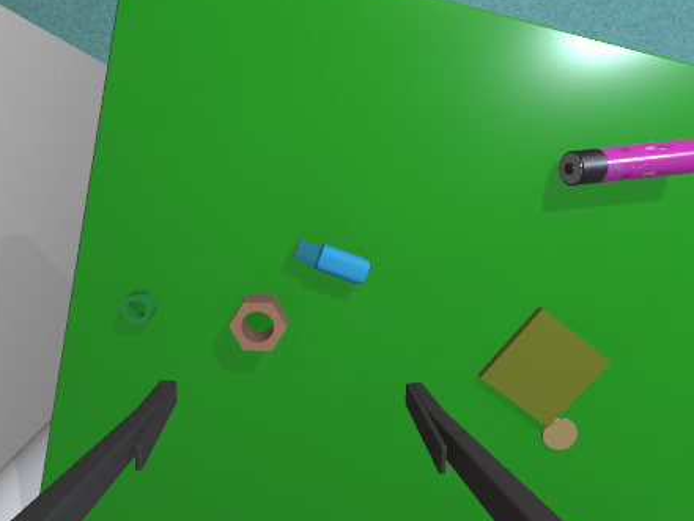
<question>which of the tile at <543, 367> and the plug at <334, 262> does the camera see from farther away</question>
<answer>tile</answer>
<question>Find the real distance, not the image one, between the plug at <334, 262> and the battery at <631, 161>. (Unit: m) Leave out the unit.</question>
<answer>0.180</answer>
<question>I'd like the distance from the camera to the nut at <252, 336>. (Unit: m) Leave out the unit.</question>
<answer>0.245</answer>
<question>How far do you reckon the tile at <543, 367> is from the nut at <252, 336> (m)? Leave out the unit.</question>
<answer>0.198</answer>
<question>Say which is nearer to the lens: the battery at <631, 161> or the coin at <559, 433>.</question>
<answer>battery</answer>
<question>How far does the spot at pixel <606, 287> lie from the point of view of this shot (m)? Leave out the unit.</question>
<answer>0.279</answer>
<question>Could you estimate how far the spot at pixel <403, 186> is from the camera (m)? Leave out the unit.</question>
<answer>0.245</answer>
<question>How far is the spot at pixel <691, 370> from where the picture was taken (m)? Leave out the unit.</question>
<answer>0.302</answer>
